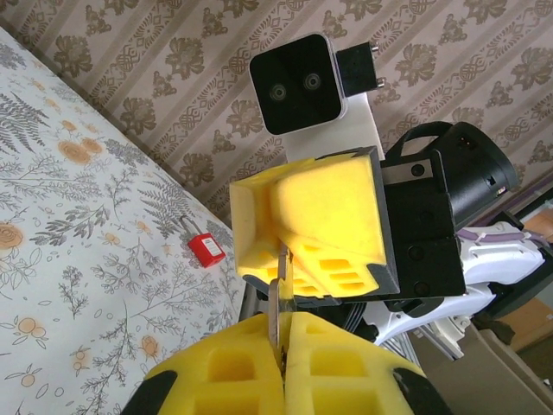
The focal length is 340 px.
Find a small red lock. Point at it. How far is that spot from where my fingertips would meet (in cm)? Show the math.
Where the fingertips would meet: pixel (285, 331), depth ≈ 9.4 cm
Small red lock: pixel (204, 245), depth ≈ 48.5 cm
Ahead = object depth − fingertip depth = 48.5 − 9.4 = 39.1 cm
Right of the fingertips ≈ -11.0 cm
Down from the fingertips ≈ 2.0 cm
Distance = √(ahead² + right² + down²) = √(39.1² + (-11.0)² + 2.0²) = 40.7 cm
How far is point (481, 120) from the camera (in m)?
0.59
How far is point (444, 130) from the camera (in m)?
0.24
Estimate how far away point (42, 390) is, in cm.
23.9
